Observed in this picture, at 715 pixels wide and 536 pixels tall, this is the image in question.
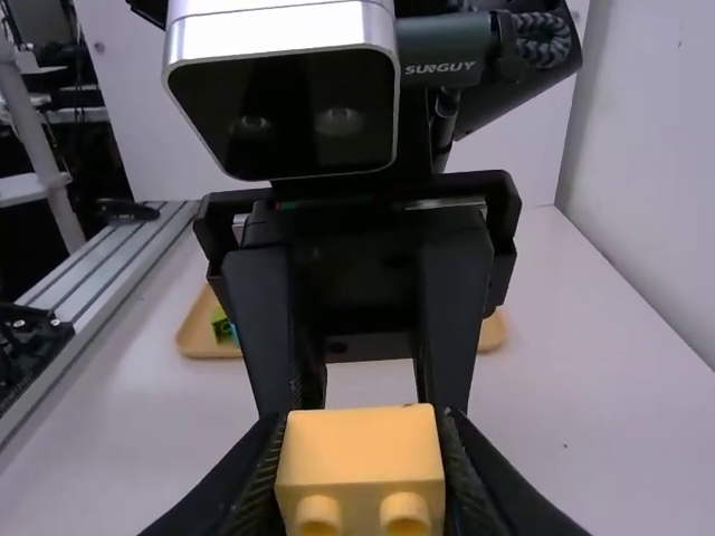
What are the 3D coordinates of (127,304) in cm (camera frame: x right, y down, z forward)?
(-31.5, 4.3, 59.4)

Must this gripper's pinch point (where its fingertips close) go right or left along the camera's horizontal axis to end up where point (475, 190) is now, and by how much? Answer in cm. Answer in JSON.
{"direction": "right", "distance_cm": 3.6}

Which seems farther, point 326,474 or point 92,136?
point 92,136

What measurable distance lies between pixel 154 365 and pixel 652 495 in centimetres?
48.2

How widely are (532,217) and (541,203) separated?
0.057m

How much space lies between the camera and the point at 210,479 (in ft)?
0.212

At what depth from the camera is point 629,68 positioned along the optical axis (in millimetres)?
609

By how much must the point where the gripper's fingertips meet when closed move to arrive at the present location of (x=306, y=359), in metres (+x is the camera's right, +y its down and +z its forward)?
(-0.016, -0.009, 0.037)

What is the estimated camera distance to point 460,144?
0.767 m

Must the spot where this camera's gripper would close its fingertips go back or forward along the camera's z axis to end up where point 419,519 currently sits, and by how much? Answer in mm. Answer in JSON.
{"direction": "back", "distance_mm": 19}

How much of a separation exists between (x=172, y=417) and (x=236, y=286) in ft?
1.183

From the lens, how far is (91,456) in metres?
0.386

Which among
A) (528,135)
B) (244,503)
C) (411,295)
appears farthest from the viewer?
(528,135)

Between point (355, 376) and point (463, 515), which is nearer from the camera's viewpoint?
point (463, 515)

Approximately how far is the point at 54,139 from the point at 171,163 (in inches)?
29.35

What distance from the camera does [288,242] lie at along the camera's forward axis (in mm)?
127

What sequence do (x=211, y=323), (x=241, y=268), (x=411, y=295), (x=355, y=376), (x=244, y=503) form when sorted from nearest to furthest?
(x=244, y=503) < (x=241, y=268) < (x=411, y=295) < (x=355, y=376) < (x=211, y=323)

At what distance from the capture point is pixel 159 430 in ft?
1.336

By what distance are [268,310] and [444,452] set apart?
0.185 ft

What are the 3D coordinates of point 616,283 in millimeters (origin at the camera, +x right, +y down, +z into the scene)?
(347, 14, 588)

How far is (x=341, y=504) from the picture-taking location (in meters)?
0.079

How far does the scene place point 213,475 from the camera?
66mm

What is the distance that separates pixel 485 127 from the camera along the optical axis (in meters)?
0.750

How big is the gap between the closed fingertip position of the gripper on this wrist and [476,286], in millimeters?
48

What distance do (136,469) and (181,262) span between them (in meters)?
0.378

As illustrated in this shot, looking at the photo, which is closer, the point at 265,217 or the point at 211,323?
the point at 265,217

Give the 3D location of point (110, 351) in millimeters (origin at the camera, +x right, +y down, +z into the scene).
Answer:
(-293, 92, 512)
